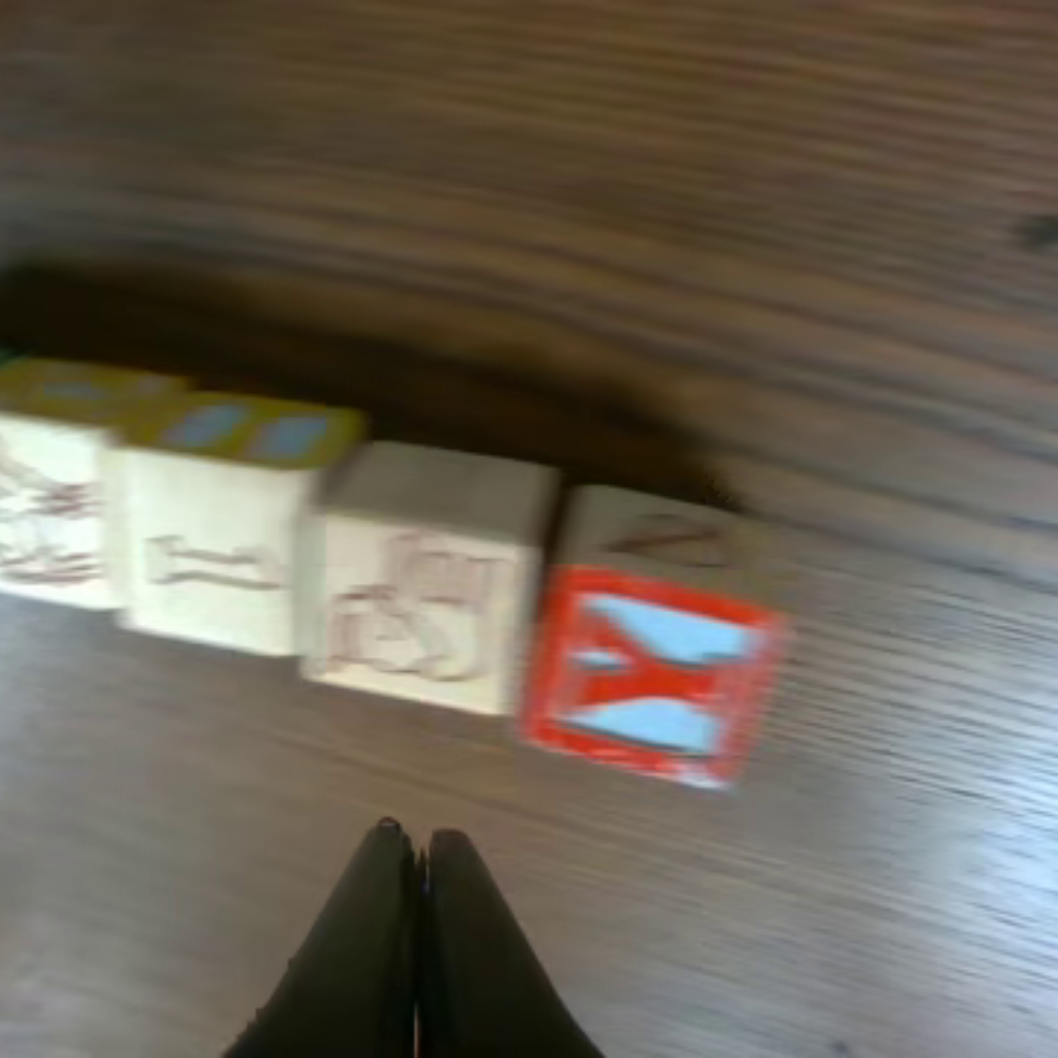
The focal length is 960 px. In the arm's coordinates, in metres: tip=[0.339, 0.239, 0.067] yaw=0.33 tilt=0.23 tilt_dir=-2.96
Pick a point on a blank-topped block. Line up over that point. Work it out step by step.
Blank-topped block: at (430, 518)
Where the gripper would land: (484, 655)
Error right in the image ≈ -0.008 m
Error up in the image ≈ 0.020 m
Image right, in the arm's axes = (cos(yaw), sin(yaw)) = (cos(0.33), sin(0.33)) = (0.946, 0.324)
Image up, in the arm's axes = (-sin(yaw), cos(yaw)) = (-0.324, 0.946)
Move = error right × image right + error up × image up = -0.008 × (0.946, 0.324) + 0.020 × (-0.324, 0.946) = (-0.014, 0.016) m
Goal = tip + move = (0.339, 0.239) + (-0.014, 0.016) = (0.325, 0.255) m
Length of the move = √((-0.014)² + 0.016²) = 0.021 m
Lined up before moving (within 0.02 m)? 0.021 ≥ 0.02, so no
